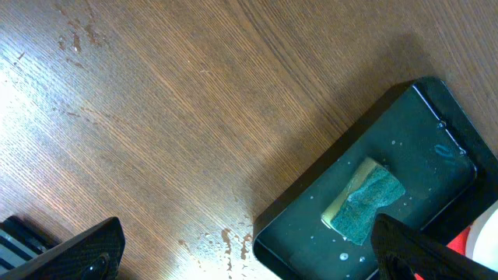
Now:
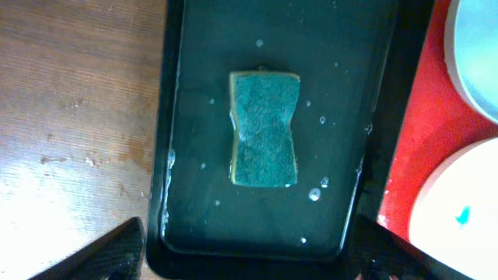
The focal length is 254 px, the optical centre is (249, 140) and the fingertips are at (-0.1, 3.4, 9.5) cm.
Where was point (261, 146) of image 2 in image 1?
[360, 213]
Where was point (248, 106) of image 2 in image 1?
[371, 186]
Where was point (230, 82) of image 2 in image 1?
[368, 163]
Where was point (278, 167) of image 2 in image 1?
[360, 230]
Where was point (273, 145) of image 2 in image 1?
[367, 216]
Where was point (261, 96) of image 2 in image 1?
[382, 186]
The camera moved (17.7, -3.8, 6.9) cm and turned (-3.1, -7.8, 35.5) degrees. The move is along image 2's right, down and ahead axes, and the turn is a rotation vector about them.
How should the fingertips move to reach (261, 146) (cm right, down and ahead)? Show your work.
Same point in image 1: (360, 213)
Lens distortion: small
With the camera's turn undone = (360, 213) rotated by (3.1, 7.8, -35.5) degrees = (421, 110)
Parallax in x = 421 − 261 = 160 px
Pixels from centre = 421 − 249 = 172 px
Depth = (focal length × move right − pixels from centre × move ahead) / parallax = (254 × 17.7 − 172 × 6.9) / 160 = (4495.8 − 1186.8) / 160 = 3309 / 160 = 20.7 cm
Right of the camera = (x − centre x) × depth / focal length = (261 − 249) × 20.7 / 254 = 1.0 cm
Down from the camera = (y − centre y) × depth / focal length = (146 − 140) × 20.7 / 254 = 0.5 cm
Offset = (right, down, depth) − fingertips = (1.0, 0.5, 20.7) − (-0.1, 3.4, 9.5) = (1.1, -2.9, 11.2) cm
Between the fingers? no
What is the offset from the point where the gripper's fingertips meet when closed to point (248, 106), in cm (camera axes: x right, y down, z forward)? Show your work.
Same point in image 1: (371, 186)
Lens distortion: small
With the camera's turn undone = (371, 186) rotated by (3.1, 7.8, -35.5) degrees = (415, 79)
Parallax in x = 415 − 248 = 167 px
Pixels from centre = 415 − 249 = 166 px
Depth = (focal length × move right − pixels from centre × move ahead) / parallax = (254 × 17.7 − 166 × 6.9) / 167 = (4495.8 − 1145.4) / 167 = 3350.4 / 167 = 20.1 cm
Right of the camera = (x − centre x) × depth / focal length = (248 − 249) × 20.1 / 254 = -0.1 cm
Down from the camera = (y − centre y) × depth / focal length = (106 − 140) × 20.1 / 254 = -2.7 cm
Offset = (right, down, depth) − fingertips = (-0.1, -2.7, 20.1) − (-0.1, 3.4, 9.5) = (0.0, -6.1, 10.6) cm
Between the fingers? no
